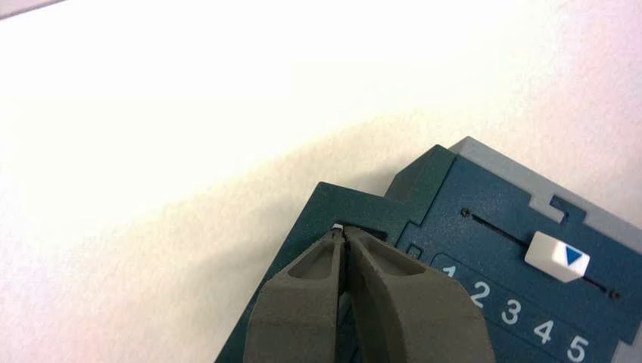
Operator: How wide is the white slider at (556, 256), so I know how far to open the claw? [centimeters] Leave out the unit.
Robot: 1.4
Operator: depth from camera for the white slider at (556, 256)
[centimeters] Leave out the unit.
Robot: 12.6
